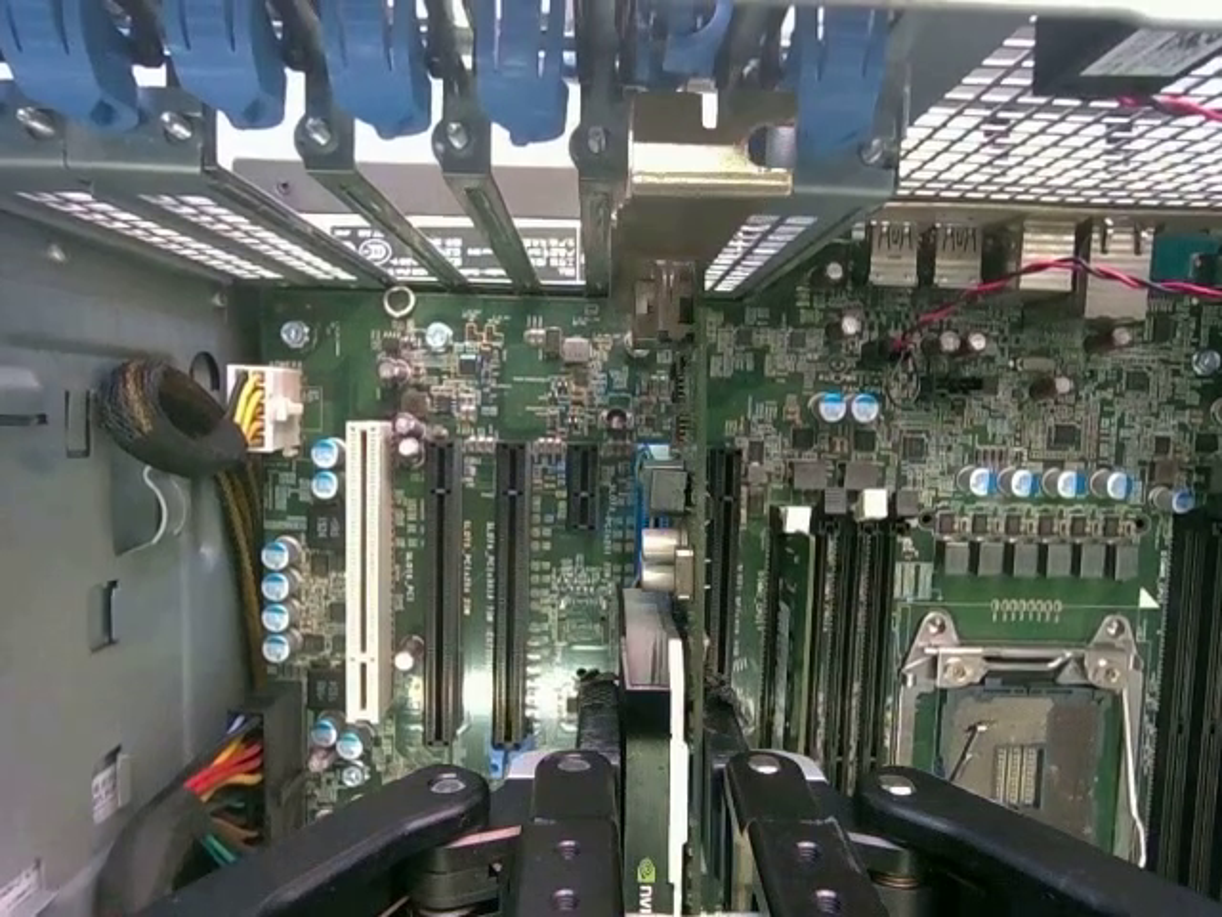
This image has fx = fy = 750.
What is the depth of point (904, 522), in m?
0.210
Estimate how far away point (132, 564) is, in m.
0.174
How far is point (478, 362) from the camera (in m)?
0.219
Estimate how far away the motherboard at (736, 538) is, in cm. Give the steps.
Physical size ≈ 27.3 cm
Edges: (266, 513), (1168, 561)
Size in pixels = √((1168 - 266)² + (561 - 513)²) = 903 px
Distance from the camera = focal length · physical size / size in pixels = 750 · 27.3 / 903 = 22.7 cm
